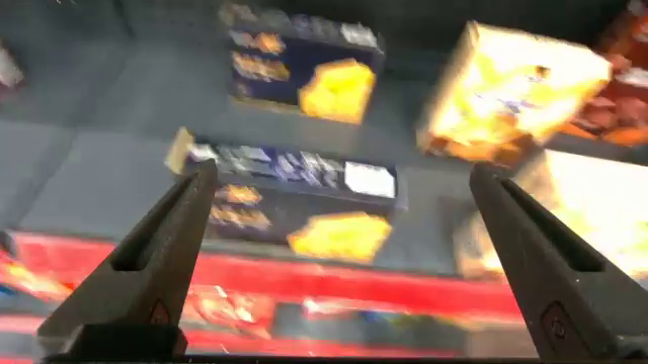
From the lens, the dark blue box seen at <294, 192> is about 24 centimeters away.
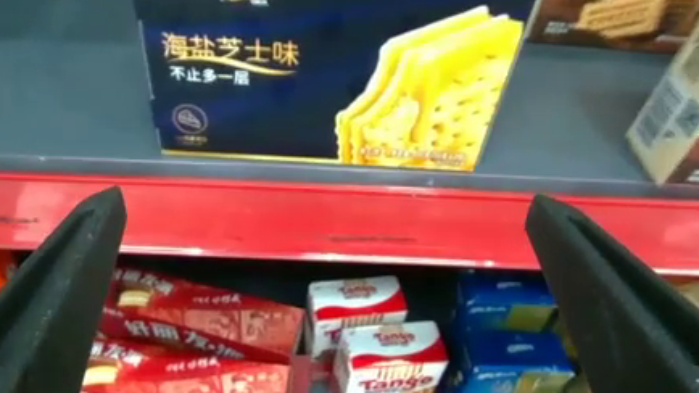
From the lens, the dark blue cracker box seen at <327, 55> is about 23 centimeters away.
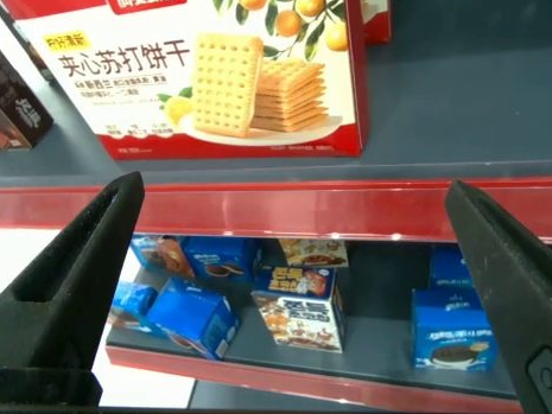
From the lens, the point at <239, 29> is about 20 centimeters away.
